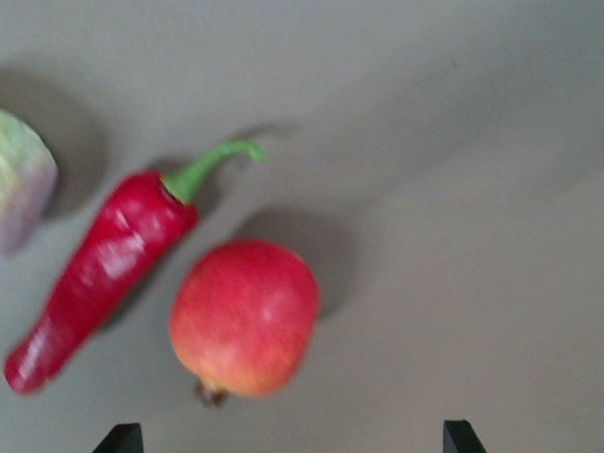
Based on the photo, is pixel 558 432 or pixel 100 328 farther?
pixel 558 432

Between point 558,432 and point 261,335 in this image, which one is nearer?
point 261,335

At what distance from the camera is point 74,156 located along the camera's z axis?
0.882ft

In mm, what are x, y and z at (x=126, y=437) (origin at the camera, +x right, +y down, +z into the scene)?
(-47, 57, 137)

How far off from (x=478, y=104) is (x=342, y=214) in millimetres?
92

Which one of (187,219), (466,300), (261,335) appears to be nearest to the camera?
(261,335)

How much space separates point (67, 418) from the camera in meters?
0.33

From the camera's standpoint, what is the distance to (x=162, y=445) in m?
0.34

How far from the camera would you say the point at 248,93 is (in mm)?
258

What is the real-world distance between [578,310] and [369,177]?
0.16 meters

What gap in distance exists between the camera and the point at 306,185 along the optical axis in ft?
0.90

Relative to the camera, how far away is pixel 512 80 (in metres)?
0.26

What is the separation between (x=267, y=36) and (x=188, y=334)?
0.484ft

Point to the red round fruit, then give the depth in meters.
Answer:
(244,317), 0.233 meters

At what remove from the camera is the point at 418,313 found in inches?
12.00

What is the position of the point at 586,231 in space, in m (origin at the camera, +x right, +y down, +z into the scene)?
(0.166, 0.003, 0.287)

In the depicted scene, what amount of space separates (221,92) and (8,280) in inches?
6.40

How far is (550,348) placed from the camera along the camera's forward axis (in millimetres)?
316
